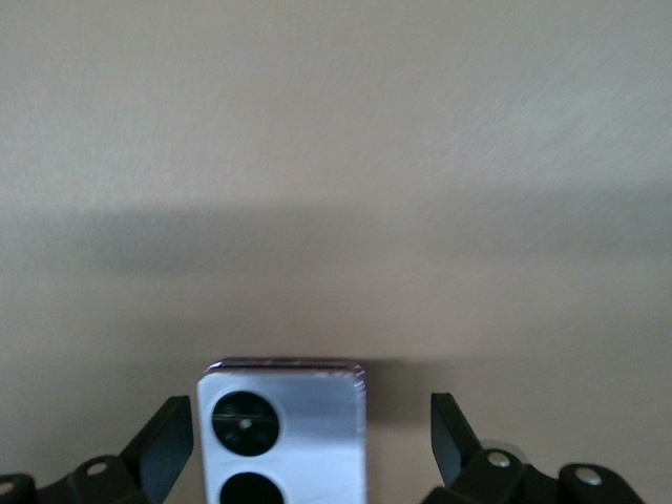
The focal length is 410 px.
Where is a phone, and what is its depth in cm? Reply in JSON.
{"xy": [284, 420], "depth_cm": 16.9}
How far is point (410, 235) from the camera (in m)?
0.17
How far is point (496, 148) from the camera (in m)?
0.16
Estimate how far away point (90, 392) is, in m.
0.19
